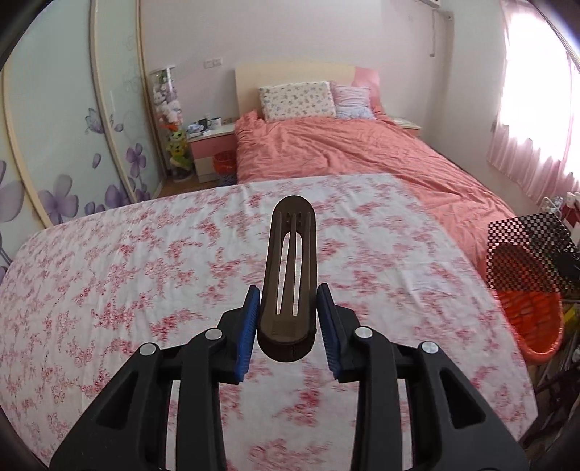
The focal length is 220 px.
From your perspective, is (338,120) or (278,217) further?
(338,120)

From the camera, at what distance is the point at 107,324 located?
7.99 inches

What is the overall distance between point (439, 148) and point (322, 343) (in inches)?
128.68

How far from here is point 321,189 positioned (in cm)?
41.7

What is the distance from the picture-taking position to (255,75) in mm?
1635

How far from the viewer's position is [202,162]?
179.9 centimetres

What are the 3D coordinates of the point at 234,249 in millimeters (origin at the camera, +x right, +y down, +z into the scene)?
(-76, 18, 305)

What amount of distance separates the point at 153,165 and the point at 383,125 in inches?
85.31

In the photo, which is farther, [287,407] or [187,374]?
[287,407]

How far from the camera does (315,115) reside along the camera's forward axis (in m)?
1.771

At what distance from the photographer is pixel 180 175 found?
2004 millimetres

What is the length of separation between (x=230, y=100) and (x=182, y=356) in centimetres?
226.0

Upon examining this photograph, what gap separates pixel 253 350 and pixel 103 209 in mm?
1409

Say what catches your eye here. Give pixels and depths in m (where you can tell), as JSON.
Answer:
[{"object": "orange trash basket", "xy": [533, 319]}, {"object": "floral tablecloth", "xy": [145, 275], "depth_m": 0.267}]

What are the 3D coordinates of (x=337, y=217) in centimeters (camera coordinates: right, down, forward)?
(7.7, -3.0, 35.1)

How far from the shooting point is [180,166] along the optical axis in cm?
193.3

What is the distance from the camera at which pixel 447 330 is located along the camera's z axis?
19.6cm

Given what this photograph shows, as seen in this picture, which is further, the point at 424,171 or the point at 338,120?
the point at 338,120
